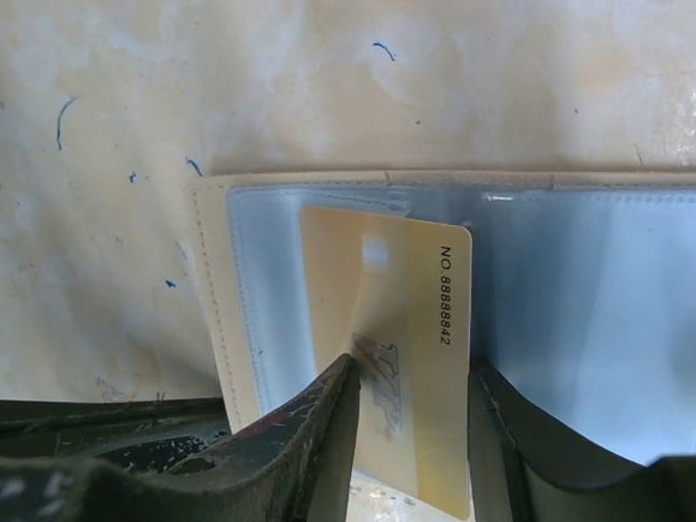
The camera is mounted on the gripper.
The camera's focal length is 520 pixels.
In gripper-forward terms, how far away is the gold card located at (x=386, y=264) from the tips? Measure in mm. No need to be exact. 10
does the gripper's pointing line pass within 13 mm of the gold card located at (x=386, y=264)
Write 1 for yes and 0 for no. 0
